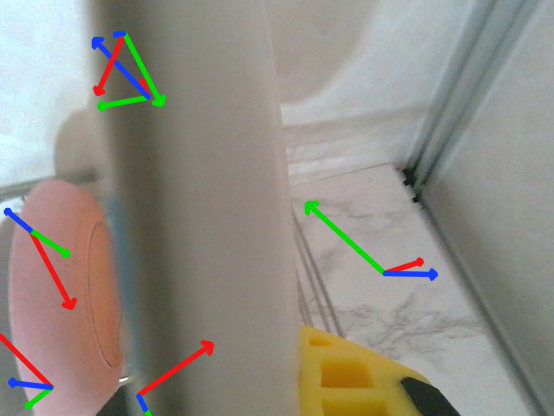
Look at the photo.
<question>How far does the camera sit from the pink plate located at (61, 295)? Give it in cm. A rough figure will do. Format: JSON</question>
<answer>{"result_cm": 20}</answer>
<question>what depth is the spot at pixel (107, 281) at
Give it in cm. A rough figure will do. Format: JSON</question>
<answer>{"result_cm": 26}</answer>
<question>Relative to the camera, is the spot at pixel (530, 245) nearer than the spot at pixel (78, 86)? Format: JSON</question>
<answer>{"result": false}</answer>
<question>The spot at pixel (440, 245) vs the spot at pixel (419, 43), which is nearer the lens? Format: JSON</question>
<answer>{"result": "spot at pixel (419, 43)"}</answer>
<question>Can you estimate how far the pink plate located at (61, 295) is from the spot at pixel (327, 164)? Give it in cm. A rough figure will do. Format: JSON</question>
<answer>{"result_cm": 33}</answer>
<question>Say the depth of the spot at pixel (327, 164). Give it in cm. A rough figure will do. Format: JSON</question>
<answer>{"result_cm": 45}</answer>
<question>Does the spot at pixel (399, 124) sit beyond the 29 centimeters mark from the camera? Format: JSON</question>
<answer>{"result": true}</answer>
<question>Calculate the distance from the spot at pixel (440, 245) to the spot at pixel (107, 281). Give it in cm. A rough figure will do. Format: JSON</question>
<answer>{"result_cm": 37}</answer>
